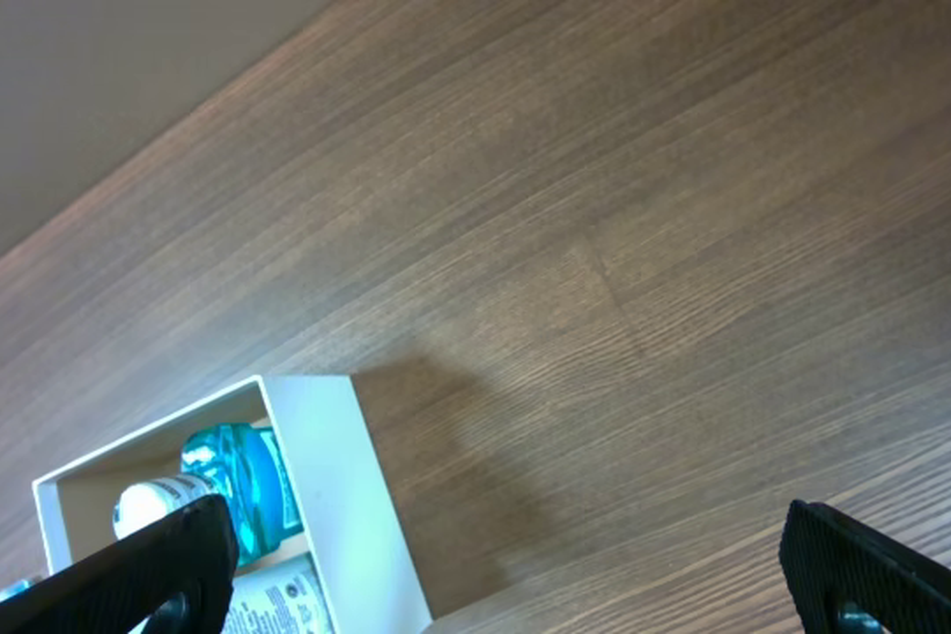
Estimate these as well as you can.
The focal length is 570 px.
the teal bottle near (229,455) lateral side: left
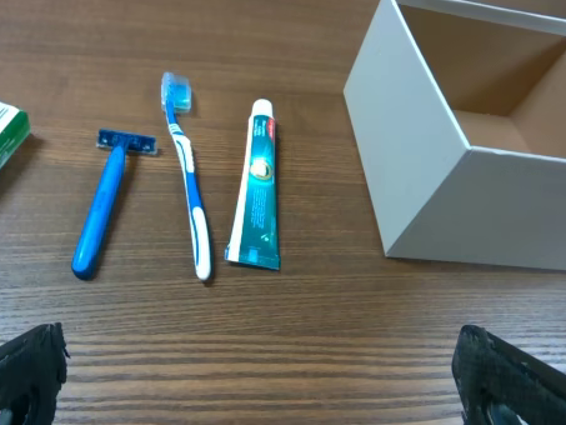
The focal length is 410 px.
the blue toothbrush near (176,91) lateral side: left
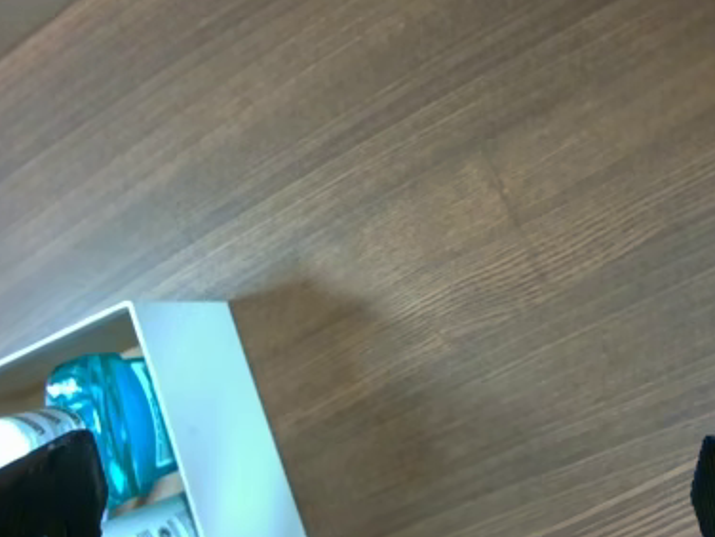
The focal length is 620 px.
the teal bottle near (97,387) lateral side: left
